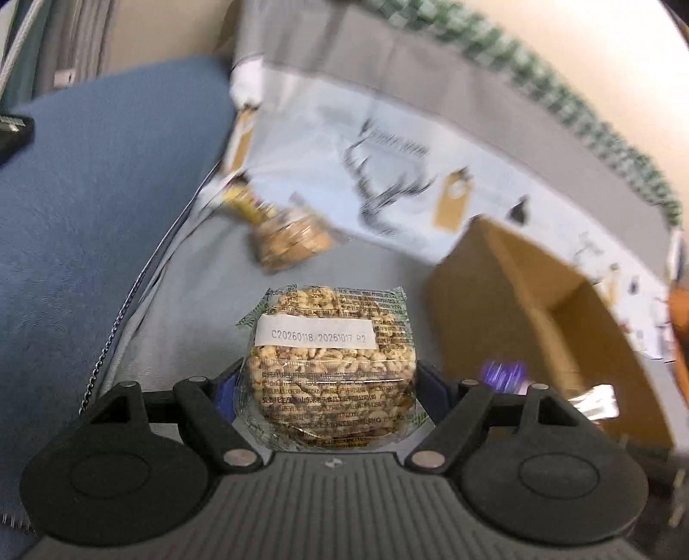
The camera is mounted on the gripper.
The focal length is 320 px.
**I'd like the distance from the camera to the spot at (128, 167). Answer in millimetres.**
178 millimetres

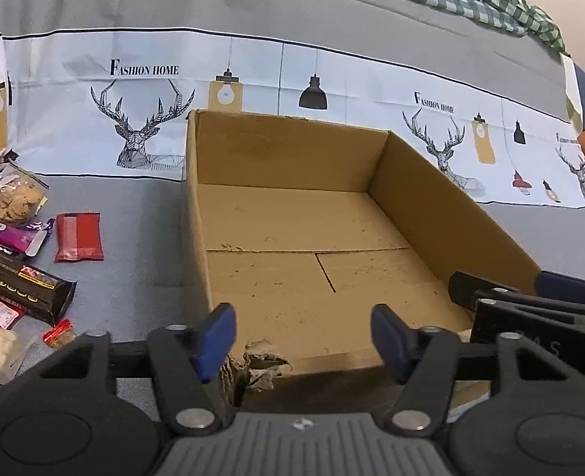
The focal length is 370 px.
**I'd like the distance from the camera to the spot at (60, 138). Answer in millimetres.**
522 millimetres

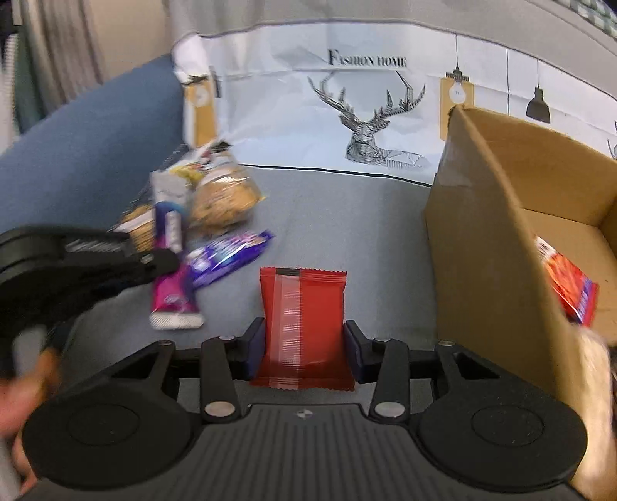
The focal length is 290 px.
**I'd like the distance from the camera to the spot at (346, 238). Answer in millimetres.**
281 millimetres

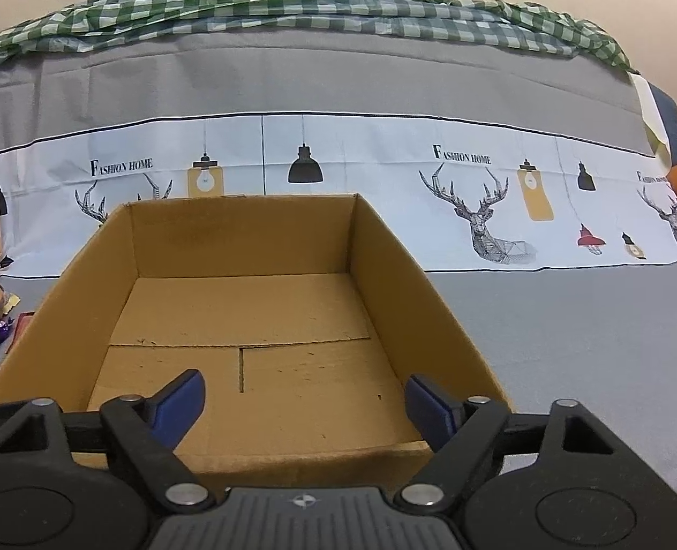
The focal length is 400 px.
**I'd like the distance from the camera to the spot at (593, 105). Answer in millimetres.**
787 millimetres

